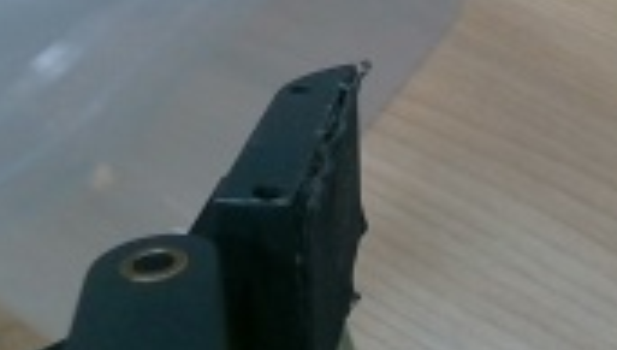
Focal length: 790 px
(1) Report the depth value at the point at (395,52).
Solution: 0.239 m
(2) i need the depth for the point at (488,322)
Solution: 0.212 m
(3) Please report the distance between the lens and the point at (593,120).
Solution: 0.237 m
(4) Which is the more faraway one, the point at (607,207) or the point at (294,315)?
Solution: the point at (607,207)
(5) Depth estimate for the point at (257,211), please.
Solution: 0.075 m
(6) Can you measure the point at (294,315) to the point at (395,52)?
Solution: 0.172 m
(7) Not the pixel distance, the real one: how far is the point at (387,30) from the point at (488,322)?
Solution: 0.088 m
